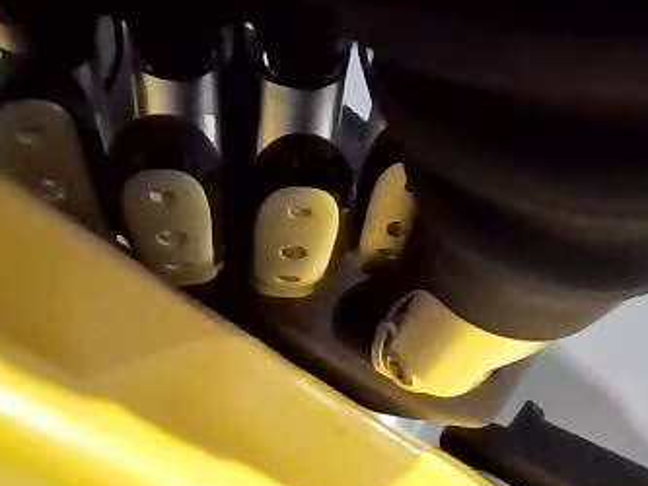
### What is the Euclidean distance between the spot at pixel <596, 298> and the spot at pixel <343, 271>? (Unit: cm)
4.5

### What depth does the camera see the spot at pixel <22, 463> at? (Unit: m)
0.075

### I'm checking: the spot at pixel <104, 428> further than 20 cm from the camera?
no

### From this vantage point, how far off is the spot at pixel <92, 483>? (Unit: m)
0.077

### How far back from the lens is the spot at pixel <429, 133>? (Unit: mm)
66

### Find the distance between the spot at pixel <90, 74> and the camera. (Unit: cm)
8.5

